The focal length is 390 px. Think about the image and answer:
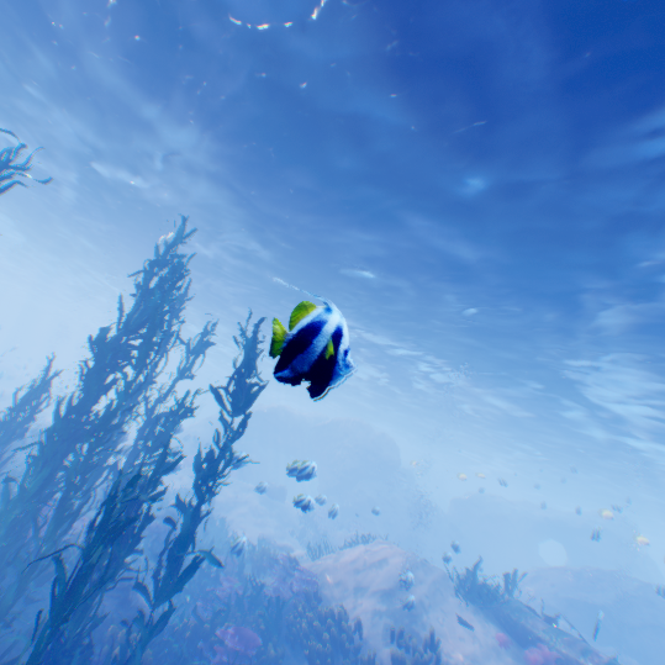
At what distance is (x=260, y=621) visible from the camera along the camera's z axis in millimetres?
11163

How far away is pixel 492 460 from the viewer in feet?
157

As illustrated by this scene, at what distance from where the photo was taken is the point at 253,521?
2402 centimetres

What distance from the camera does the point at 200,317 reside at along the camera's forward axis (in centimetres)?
3390

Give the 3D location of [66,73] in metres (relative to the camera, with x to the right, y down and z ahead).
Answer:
(-7.94, -7.73, 11.30)

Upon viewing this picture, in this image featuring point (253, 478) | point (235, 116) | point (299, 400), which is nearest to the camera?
point (235, 116)

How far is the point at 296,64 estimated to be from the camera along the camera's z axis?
8.47 m

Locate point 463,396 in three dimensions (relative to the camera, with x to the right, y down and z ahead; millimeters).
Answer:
(9000, 4353, 27627)

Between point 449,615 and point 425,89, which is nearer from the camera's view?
point 425,89

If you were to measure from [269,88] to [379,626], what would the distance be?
14477 millimetres

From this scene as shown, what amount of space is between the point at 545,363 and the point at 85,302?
50776 millimetres

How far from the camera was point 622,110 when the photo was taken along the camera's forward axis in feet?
23.3

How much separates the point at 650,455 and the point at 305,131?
2825 centimetres

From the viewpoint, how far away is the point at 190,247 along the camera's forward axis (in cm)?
2023

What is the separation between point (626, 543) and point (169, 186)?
41.9 meters

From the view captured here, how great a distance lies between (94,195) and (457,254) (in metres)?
17.0

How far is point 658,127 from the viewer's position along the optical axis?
23.6 ft

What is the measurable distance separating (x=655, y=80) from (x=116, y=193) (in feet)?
61.7

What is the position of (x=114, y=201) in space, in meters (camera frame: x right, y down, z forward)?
(-10.41, -6.27, 18.38)

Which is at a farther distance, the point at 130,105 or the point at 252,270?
the point at 252,270

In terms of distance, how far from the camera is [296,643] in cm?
1103

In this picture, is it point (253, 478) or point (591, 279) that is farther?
point (253, 478)

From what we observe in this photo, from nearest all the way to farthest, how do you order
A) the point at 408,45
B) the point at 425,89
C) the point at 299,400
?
the point at 408,45
the point at 425,89
the point at 299,400
